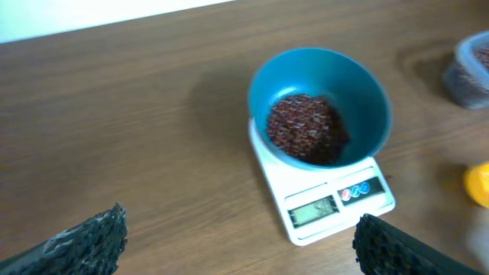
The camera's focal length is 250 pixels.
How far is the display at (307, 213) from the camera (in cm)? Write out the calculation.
Actual size ≈ 6.2 cm
Edge pixels: (292, 219), (335, 203)
Apparent size = √((335 - 292)² + (219 - 203)²) = 46 px
Distance = focal length · actual size / apparent size = 250 · 6.2 / 46 = 33.7 cm
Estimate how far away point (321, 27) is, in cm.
50.5
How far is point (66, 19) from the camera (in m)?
0.449
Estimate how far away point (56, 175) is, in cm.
34.7
